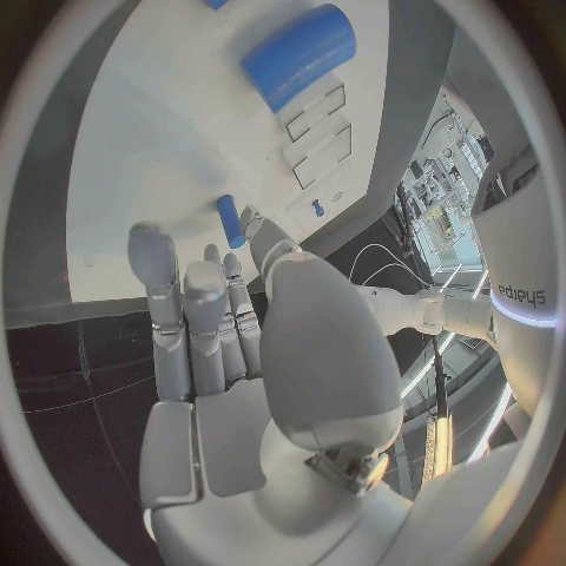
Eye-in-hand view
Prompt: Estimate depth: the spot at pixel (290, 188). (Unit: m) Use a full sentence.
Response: The estimated depth of the spot at pixel (290, 188) from the camera is 0.184 metres.

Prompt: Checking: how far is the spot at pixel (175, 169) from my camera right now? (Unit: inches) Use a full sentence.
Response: The camera is separated from the spot at pixel (175, 169) by 3.6 inches.

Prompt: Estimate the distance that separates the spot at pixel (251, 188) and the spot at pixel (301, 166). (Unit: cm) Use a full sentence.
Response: The spot at pixel (251, 188) and the spot at pixel (301, 166) are 5.4 centimetres apart.

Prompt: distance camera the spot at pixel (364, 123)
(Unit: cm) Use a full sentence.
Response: The spot at pixel (364, 123) lies at roughly 13.2 centimetres from the camera.

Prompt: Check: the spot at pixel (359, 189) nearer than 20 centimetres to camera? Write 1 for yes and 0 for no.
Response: 0

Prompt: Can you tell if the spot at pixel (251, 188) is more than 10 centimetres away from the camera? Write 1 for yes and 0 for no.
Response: 1

